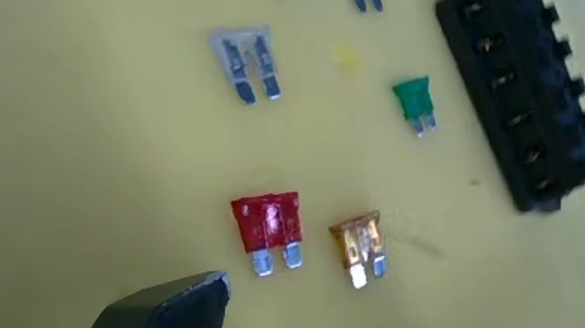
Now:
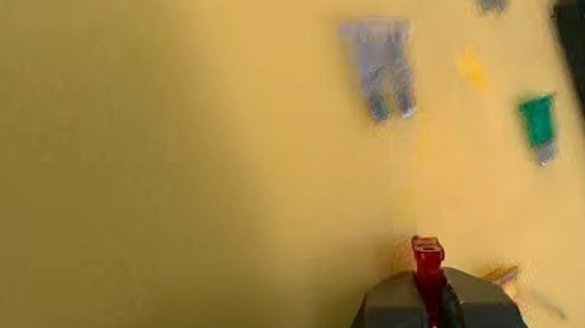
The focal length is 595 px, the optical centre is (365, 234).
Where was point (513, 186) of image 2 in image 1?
[385, 152]
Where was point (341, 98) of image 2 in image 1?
[213, 88]
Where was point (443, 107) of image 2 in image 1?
[311, 91]
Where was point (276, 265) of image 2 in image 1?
[157, 206]
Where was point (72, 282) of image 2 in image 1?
[5, 212]
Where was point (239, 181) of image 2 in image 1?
[126, 149]
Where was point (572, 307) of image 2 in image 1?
[448, 250]
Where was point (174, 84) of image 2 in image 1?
[75, 84]
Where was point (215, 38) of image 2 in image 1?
[105, 50]
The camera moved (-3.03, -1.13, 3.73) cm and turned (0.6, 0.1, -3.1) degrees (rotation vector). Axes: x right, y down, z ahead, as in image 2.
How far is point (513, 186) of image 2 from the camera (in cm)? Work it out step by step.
Same point in image 1: (385, 152)
Lens distortion: small
Without the rotation = (385, 152) rotated by (-0.6, -0.1, 3.1) degrees = (388, 160)
Disparity in x = 388 − 513 = -125 px
Pixels from centre = 388 − 365 = 23 px
Depth = (focal length × move right − pixels from centre × move ahead) / disparity = (595 × (-3.03) − 23 × 3.73) / (-125) = (-1802.85 − 85.79) / (-125) = -1888.64 / (-125) = 15.1 cm
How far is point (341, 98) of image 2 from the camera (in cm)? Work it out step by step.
Same point in image 1: (213, 88)
Lens distortion: small
Without the rotation = (213, 88) rotated by (-0.6, -0.1, 3.1) degrees = (220, 87)
Disparity in x = 220 − 341 = -121 px
Pixels from centre = 220 − 365 = -145 px
Depth = (focal length × move right − pixels from centre × move ahead) / disparity = (595 × (-3.03) − (-145) × 3.73) / (-121) = (-1802.85 − (-540.85)) / (-121) = -1262 / (-121) = 10.4 cm
